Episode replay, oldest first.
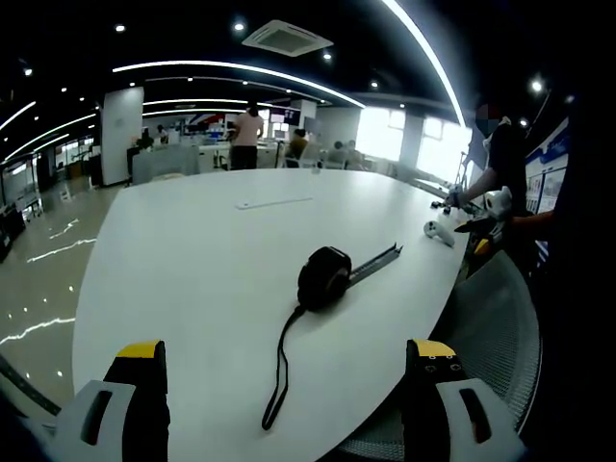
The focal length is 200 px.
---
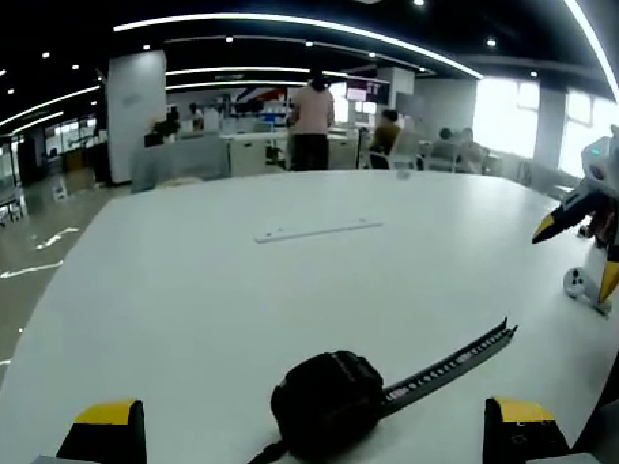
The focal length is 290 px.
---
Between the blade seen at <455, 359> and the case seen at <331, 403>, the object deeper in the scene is the blade.
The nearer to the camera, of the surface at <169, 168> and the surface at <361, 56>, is the surface at <169, 168>.
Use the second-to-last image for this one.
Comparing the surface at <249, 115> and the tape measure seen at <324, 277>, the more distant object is the surface at <249, 115>.
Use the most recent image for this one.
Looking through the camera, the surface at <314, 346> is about 31 centimetres away.
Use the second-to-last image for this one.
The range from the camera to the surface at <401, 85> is 328 centimetres.
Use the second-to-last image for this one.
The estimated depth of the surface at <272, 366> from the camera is 21 centimetres.
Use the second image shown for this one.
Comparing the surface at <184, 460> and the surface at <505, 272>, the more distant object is the surface at <505, 272>.
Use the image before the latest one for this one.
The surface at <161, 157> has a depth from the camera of 95 centimetres.
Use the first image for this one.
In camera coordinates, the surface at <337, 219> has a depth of 62 centimetres.
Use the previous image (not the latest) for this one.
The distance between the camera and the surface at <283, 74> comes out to 349 centimetres.
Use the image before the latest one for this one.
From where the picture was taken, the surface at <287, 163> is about 326 centimetres away.
